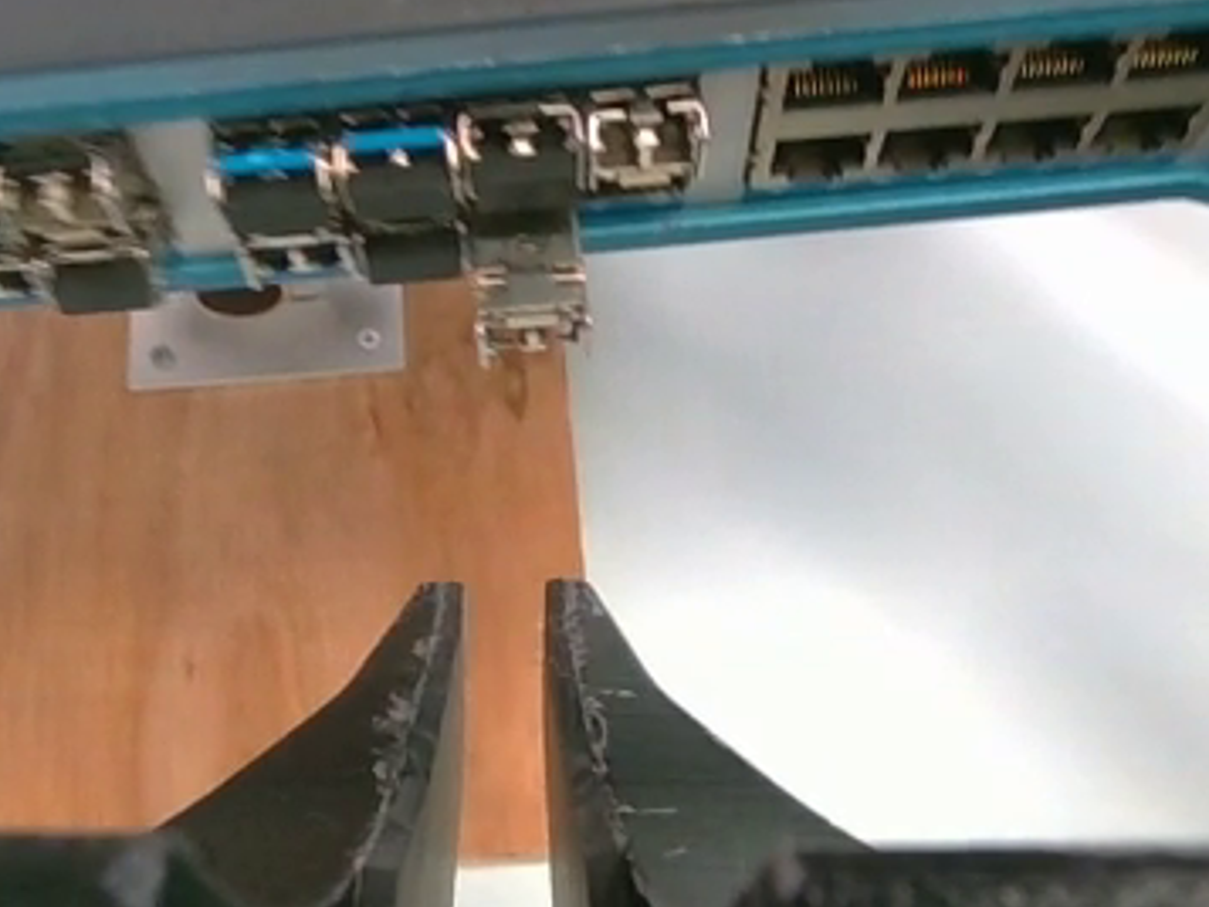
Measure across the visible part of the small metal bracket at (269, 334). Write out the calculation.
Real size ≈ 9.8 cm
Opposite edges: (130, 346), (400, 323)
Apparent size = √((400 - 130)² + (346 - 323)²) = 271 px
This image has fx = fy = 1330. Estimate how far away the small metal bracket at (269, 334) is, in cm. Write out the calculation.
Distance from the camera = focal length × real size / apparent size = 1330 × 9.8 / 271 = 48.1 cm
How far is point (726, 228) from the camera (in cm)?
17.9
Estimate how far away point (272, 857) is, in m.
0.076
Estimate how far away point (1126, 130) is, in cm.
17.2
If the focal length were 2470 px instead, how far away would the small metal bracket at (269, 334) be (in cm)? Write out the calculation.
Distance from the camera = focal length × real size / apparent size = 2470 × 9.8 / 271 = 89.3 cm
